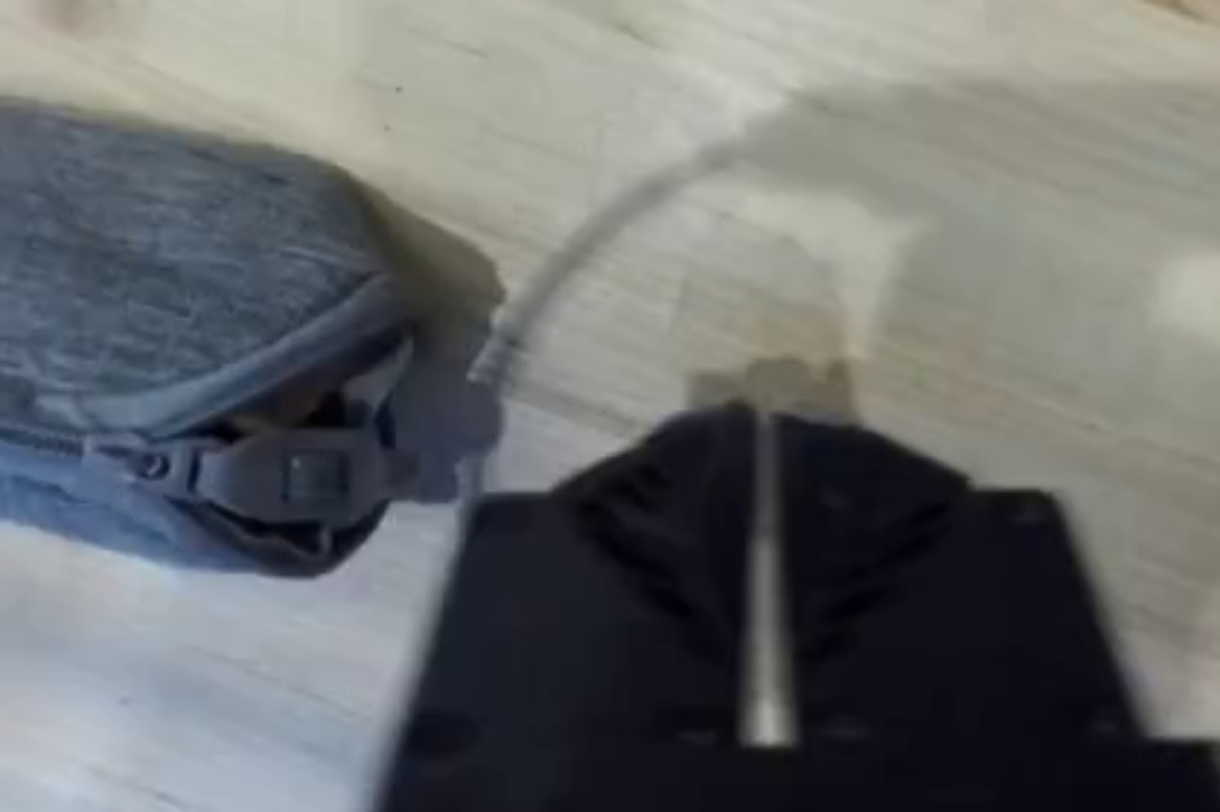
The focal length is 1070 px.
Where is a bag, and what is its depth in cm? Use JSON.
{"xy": [115, 341], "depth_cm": 19.2}
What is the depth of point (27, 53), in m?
0.254
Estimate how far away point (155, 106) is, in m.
0.254
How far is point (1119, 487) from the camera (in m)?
0.256
